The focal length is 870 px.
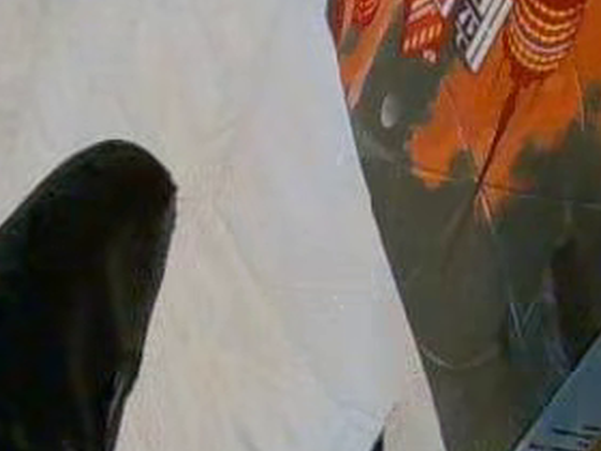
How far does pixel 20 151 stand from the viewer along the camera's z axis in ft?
1.807

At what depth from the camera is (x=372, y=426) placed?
0.209 m

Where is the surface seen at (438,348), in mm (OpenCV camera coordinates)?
(21, 19, 137)

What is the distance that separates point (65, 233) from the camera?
0.274 ft

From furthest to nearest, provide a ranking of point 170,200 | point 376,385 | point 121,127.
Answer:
1. point 121,127
2. point 376,385
3. point 170,200

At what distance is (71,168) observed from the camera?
0.097m

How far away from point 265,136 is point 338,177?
1.79 inches

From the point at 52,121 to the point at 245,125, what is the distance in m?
0.249

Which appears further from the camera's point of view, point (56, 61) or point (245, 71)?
point (56, 61)

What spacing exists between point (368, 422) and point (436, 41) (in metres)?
0.100

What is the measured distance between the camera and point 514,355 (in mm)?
109

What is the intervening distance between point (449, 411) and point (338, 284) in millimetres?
94

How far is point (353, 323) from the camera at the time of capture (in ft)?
0.718

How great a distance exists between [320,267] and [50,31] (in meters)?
0.340

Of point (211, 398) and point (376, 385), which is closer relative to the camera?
point (376, 385)

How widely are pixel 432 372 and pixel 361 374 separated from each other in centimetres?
7.5

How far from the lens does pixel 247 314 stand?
0.270m

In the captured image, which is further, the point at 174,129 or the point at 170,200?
the point at 174,129

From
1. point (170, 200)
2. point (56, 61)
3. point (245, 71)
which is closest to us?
point (170, 200)

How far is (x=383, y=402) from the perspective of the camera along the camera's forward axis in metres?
0.205

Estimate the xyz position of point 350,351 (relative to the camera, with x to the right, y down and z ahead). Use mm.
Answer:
(12, 30, 219)

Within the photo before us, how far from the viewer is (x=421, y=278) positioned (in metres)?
0.146

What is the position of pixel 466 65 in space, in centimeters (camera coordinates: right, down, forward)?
(2.6, -2.6, 13.6)
